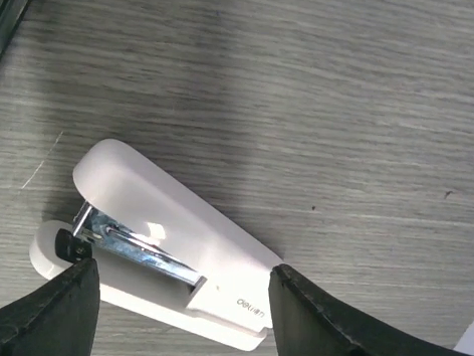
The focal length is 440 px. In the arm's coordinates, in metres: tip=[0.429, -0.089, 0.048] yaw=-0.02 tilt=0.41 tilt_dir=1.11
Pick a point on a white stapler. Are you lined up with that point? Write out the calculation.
White stapler: at (183, 263)
Going straight down, the gripper lands at: (180, 260)
Offset right in the picture ≈ 0.002 m
Offset up in the picture ≈ -0.005 m
Picture right, in the arm's axes = (cos(yaw), sin(yaw)) = (cos(-0.02), sin(-0.02)) = (1.000, -0.020)
Picture up, in the arm's axes = (-sin(yaw), cos(yaw)) = (0.020, 1.000)
Move = offset right × picture right + offset up × picture up = 0.002 × (1.000, -0.020) + (-0.005) × (0.020, 1.000) = (0.002, -0.005) m
Target = tip + move = (0.429, -0.089) + (0.002, -0.005) = (0.431, -0.094) m
Distance to move = √(0.002² + (-0.005)²) = 0.005 m
Lined up (within 0.02 m)? 0.005 < 0.02, so yes
